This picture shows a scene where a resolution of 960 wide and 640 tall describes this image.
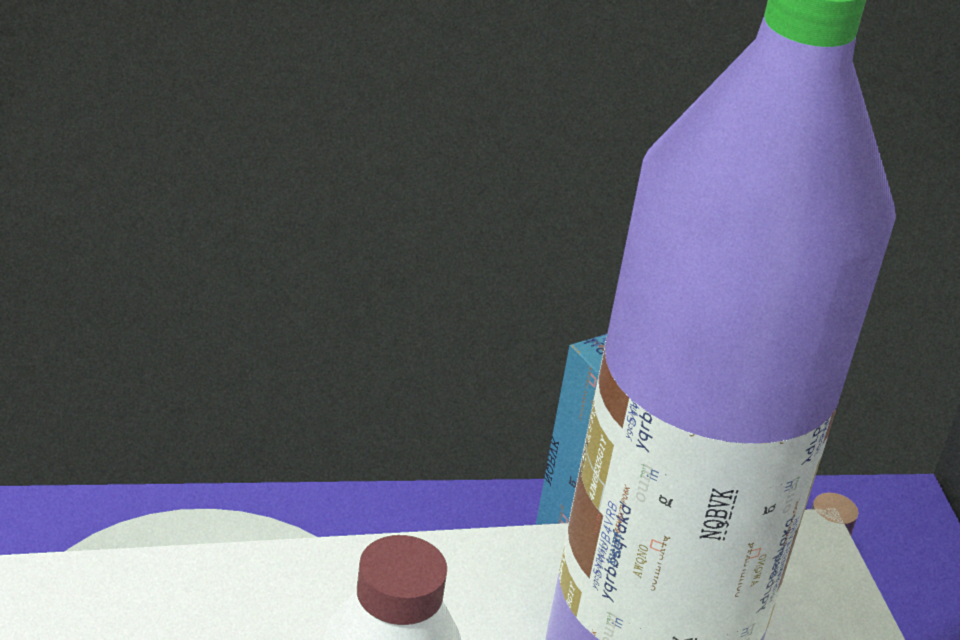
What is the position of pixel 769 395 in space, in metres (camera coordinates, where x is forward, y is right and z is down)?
(0.596, 0.099, 0.026)

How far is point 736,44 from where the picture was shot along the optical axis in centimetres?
305.5

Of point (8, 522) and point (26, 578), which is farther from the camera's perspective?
point (8, 522)

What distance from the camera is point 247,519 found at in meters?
1.040

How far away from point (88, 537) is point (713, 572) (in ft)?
1.584

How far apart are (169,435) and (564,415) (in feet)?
3.819

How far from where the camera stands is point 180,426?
2.069 metres

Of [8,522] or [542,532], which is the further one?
[8,522]

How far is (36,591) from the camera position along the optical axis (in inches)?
28.41

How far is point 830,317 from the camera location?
1.913 feet

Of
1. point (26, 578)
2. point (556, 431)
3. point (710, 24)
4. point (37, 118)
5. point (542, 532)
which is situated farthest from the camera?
point (710, 24)

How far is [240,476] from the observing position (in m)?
2.012

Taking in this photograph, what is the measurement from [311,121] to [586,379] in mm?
1790

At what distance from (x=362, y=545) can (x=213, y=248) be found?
1.646 metres

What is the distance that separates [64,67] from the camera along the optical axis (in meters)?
2.712

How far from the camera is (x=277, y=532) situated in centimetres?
103.5

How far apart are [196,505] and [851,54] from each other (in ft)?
2.031

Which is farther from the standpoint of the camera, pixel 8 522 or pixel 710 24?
pixel 710 24

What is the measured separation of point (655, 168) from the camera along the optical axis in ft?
1.929

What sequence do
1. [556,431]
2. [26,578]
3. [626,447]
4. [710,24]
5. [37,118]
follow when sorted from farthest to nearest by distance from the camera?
1. [710,24]
2. [37,118]
3. [556,431]
4. [26,578]
5. [626,447]

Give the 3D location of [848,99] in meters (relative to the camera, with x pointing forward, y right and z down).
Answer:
(0.561, 0.119, -0.071)

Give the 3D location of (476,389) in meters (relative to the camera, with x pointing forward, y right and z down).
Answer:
(2.193, -0.004, 0.087)

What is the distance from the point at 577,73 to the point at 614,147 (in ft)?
0.768
